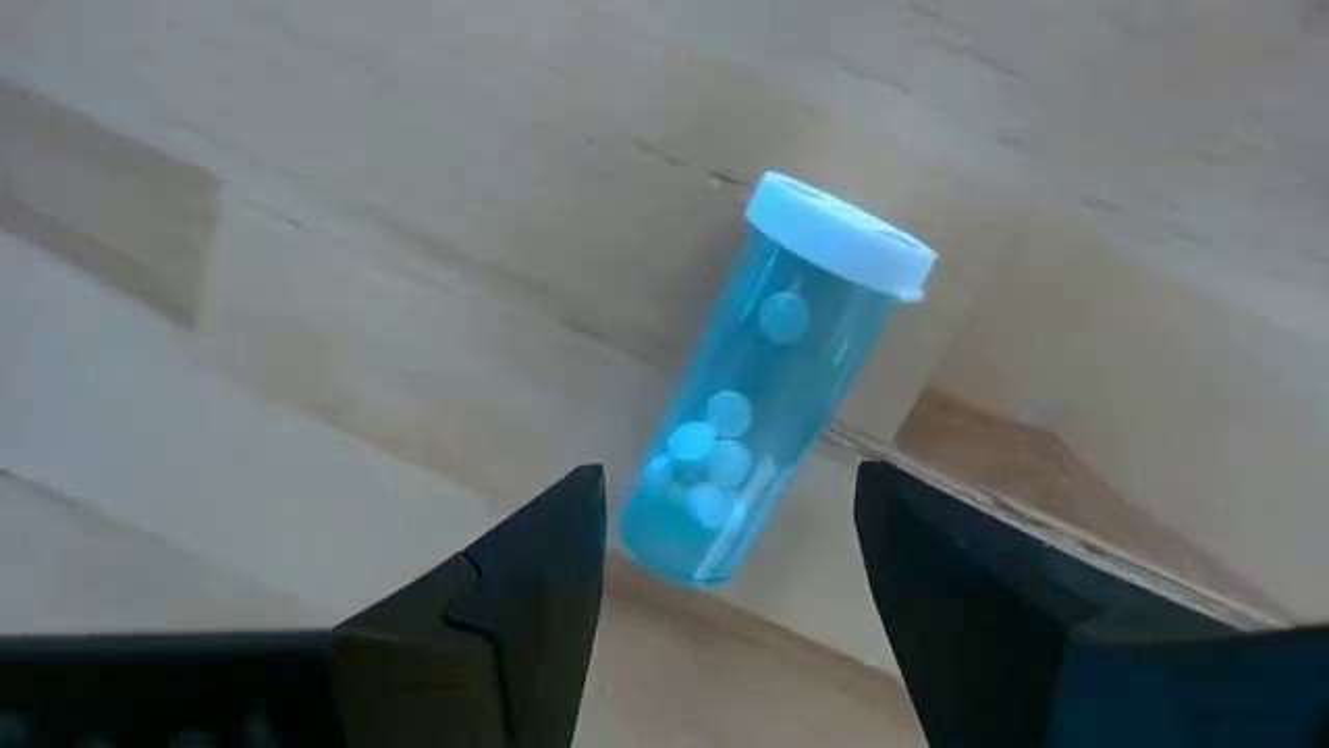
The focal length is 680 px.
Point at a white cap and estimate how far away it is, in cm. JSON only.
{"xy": [844, 229], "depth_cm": 8.7}
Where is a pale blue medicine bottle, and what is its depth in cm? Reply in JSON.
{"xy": [769, 395], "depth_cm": 10.3}
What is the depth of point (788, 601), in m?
0.131
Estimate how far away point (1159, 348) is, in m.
0.108
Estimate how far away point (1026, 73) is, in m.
0.097
